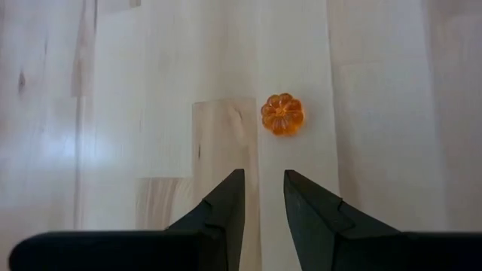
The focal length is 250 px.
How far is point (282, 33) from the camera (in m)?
0.145
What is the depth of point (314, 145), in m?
0.133
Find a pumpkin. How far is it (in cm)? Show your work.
Position in the image: (282, 114)
Endpoints: (261, 117), (304, 112)
Apparent size = √((304 - 261)² + (117 - 112)²) = 43 px
True size ≈ 2.3 cm
Depth = focal length · true size / apparent size = 250 · 2.3 / 43 = 13.4 cm
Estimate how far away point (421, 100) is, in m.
0.120
